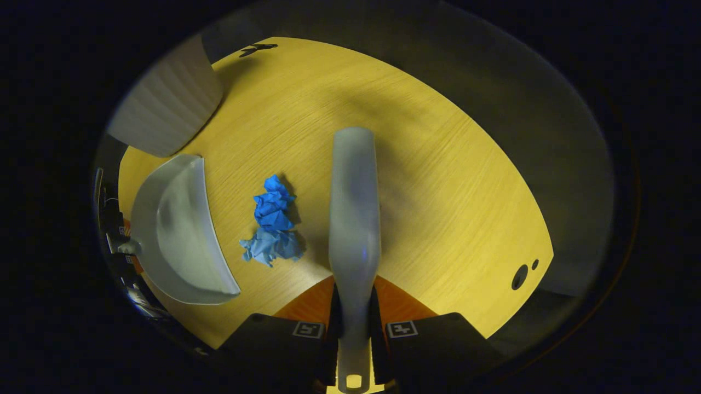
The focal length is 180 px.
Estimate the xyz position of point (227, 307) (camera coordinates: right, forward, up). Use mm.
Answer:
(-166, 145, -162)

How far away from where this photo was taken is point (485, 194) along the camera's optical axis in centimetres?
18.0

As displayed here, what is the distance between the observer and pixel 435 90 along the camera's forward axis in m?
0.205

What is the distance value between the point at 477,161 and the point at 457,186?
0.062 metres

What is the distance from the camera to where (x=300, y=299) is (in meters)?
0.097

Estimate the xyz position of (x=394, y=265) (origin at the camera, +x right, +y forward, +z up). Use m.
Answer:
(0.044, 0.165, -0.074)

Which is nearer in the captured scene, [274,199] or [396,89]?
[274,199]

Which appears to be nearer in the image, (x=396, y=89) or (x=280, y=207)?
(x=280, y=207)

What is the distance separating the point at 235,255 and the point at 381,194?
183 mm

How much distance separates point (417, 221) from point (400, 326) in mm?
128

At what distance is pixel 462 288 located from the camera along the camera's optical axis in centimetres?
15.9

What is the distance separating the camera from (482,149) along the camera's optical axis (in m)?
0.192

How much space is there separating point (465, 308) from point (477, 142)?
268 mm

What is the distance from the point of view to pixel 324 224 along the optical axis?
0.559ft

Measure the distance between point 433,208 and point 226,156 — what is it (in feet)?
0.874

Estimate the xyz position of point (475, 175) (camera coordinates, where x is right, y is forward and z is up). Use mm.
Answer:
(162, 184, 38)

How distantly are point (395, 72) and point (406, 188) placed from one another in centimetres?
23.8

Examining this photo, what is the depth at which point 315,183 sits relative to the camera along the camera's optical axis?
17.8cm

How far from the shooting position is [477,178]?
0.603 ft

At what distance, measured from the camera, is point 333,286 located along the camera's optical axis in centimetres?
11.8
